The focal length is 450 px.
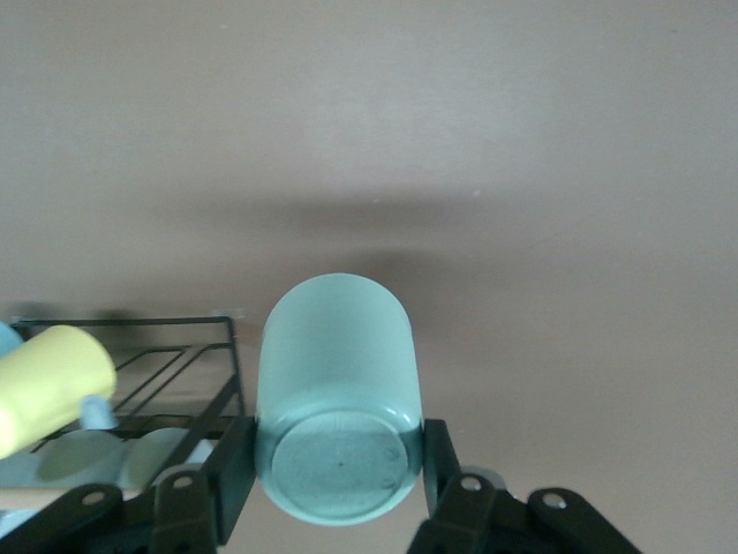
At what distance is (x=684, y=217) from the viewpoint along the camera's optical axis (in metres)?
0.391

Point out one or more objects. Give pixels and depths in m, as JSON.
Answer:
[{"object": "cup", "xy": [338, 399], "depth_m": 0.141}]

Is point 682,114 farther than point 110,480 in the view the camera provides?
Yes

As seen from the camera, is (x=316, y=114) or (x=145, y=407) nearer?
(x=316, y=114)

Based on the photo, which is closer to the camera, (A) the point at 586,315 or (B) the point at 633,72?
(B) the point at 633,72

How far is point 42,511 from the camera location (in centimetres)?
10.2

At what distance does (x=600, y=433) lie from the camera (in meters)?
0.451

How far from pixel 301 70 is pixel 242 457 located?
32.9cm

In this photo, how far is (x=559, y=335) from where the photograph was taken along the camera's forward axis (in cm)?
42.5

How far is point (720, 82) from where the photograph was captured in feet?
1.187

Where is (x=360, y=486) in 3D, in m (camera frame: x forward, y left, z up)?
(0.149, 0.004, -0.069)

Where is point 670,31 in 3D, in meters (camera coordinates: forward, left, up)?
(0.354, -0.239, 0.197)

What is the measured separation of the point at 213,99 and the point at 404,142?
0.168 m

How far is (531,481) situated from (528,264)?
23.7cm

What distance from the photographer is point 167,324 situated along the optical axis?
44.0 cm

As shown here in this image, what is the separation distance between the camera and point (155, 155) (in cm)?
39.8

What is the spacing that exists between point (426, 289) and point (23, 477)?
34.3 cm

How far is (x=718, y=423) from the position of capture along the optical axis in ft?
1.450
